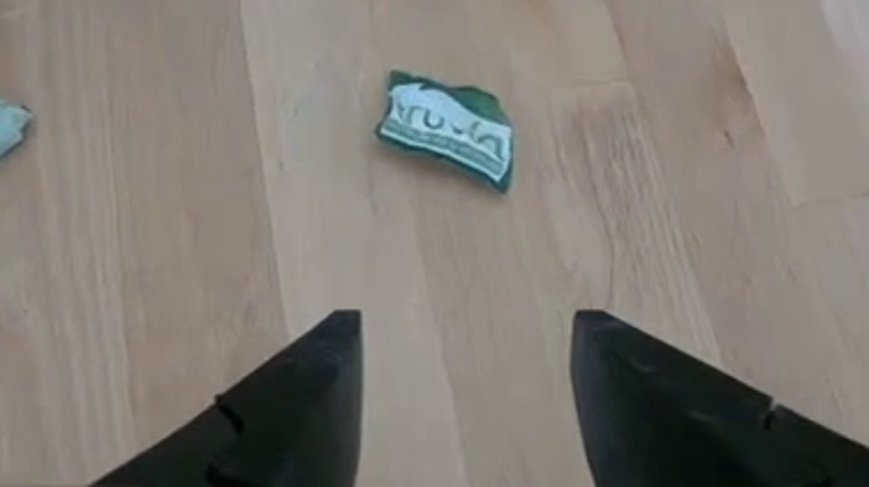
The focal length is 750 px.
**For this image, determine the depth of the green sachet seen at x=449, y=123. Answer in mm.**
253 mm

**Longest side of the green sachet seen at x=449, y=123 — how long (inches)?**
1.9 in

